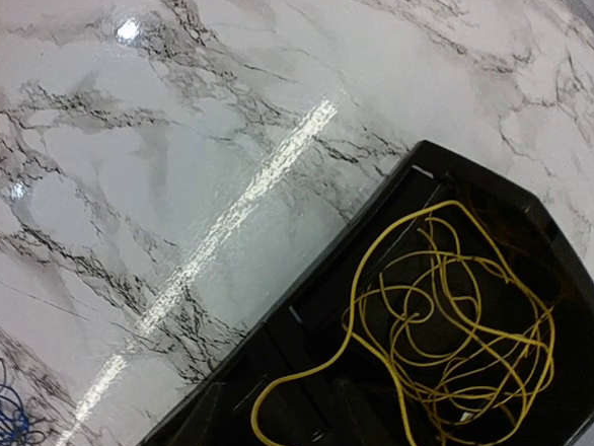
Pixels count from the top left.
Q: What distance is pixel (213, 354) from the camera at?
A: about 201mm
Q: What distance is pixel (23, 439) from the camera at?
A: about 213mm
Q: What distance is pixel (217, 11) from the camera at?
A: about 181mm
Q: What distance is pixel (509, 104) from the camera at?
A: about 186mm
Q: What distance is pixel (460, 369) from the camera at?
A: about 192mm
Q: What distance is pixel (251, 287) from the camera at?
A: about 197mm
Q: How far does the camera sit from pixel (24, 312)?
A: about 200mm
